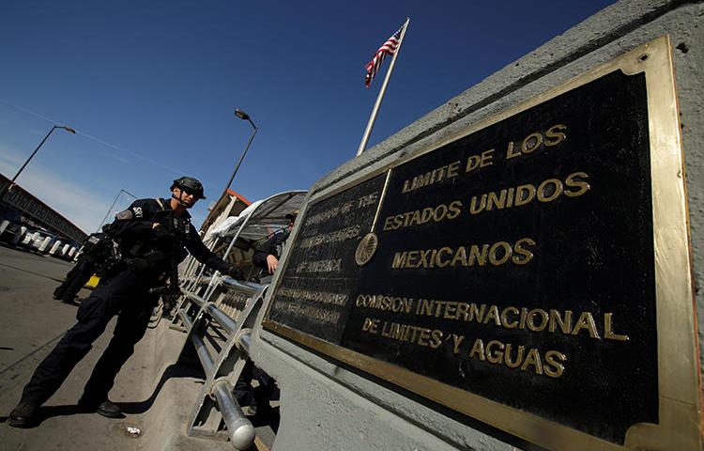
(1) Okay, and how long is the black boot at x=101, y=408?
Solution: Approx. 0.28 m
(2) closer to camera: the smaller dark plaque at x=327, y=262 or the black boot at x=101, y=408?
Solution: The smaller dark plaque
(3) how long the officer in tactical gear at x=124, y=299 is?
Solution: Approx. 1.91 m
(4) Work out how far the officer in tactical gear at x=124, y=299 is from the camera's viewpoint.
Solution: Approx. 2.22 m
